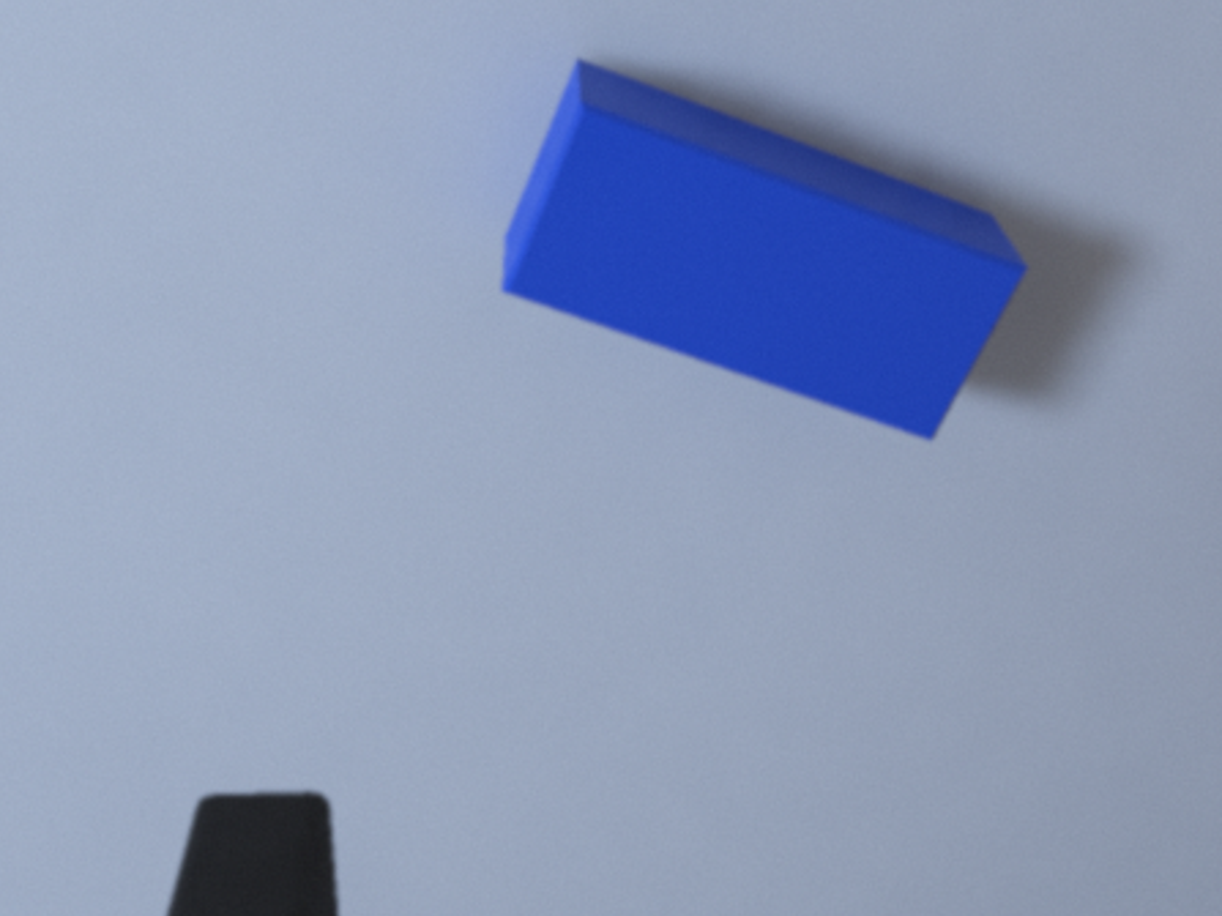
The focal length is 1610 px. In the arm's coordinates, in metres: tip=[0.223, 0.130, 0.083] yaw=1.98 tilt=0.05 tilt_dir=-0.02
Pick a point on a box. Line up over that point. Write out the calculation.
Box: pixel (758, 252)
Going straight down, the gripper lands at: (714, 285)
Error right in the image ≈ 0.006 m
Error up in the image ≈ 0.004 m
Image right, in the arm's axes = (cos(yaw), sin(yaw)) = (cos(1.98), sin(1.98)) = (-0.398, 0.917)
Image up, in the arm's axes = (-sin(yaw), cos(yaw)) = (-0.917, -0.398)
Move = error right × image right + error up × image up = 0.006 × (-0.398, 0.917) + 0.004 × (-0.917, -0.398) = (-0.006, 0.004) m
New position = tip + move = (0.223, 0.130) + (-0.006, 0.004) = (0.217, 0.134) m
Length of the move = √((-0.006)² + 0.004²) = 0.007 m
Lined up to begin with (within 0.02 m)? 0.007 < 0.02, so yes
